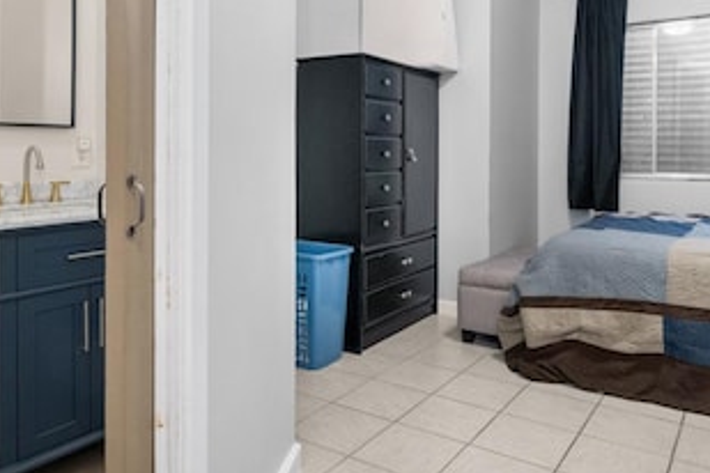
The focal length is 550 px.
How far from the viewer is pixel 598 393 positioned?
8.83ft

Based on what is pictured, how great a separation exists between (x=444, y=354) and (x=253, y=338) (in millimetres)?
1858

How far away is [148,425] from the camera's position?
1184 mm

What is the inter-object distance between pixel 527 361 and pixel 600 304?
0.47 m

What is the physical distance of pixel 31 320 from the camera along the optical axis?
1.84m

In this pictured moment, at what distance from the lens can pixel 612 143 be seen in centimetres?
420

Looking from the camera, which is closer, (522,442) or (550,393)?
(522,442)

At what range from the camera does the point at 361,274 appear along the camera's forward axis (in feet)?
10.4

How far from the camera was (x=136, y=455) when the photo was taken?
1.16 metres

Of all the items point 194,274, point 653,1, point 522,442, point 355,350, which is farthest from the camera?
point 653,1

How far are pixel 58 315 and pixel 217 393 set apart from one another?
90cm

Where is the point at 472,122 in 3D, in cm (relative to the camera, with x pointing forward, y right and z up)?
(381, 84, 83)

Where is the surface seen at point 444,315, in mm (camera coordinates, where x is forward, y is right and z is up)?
(3934, 629, -508)

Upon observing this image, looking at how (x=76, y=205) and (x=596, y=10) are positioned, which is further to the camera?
(x=596, y=10)

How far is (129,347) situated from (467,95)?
3.21 meters

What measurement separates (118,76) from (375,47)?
3.06 meters

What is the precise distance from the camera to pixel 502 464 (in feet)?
6.87

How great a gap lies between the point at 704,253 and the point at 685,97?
6.77ft

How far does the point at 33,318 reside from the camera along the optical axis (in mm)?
1845

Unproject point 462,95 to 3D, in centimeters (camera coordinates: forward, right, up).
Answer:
(383, 78, 103)

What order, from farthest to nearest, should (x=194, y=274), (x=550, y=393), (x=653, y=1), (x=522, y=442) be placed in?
(x=653, y=1)
(x=550, y=393)
(x=522, y=442)
(x=194, y=274)

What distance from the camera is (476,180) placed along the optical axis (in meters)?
3.82
